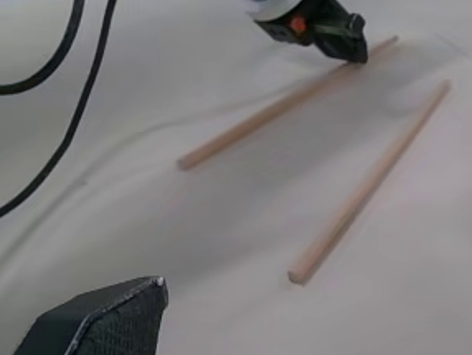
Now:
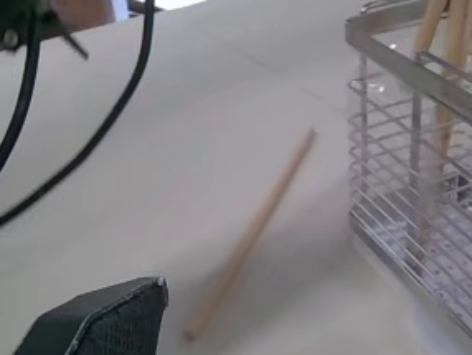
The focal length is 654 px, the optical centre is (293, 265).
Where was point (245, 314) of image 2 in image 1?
[353, 264]
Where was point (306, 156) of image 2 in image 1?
[437, 107]
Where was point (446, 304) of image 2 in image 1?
out of view
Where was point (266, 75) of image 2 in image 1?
[404, 18]
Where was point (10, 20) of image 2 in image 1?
moved
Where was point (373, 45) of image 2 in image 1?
out of view
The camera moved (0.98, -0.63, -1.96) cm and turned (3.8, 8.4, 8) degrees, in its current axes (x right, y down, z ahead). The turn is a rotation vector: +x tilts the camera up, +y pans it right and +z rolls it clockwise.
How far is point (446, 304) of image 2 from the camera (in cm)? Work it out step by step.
Match in image 1: out of view, so can't triangulate
Depth: about 34.8 cm
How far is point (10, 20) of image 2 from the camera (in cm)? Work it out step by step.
Match in image 1: it moved, so can't triangulate
Depth: about 25.1 cm
